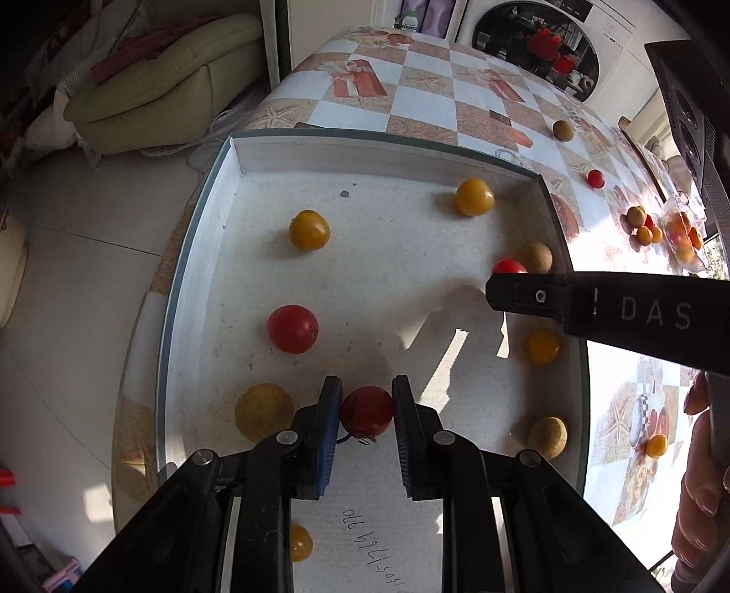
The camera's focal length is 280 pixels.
(1) From the camera's spot, on which side of the red tomato located at 292,328 should I tell someone to look for the tan fruit located at 548,433, right or left?
Solution: Right
(2) If the tan fruit located at 548,433 drifted to the right in the image and the red tomato located at 292,328 didn't move, would the two get closer horizontally?
Solution: No
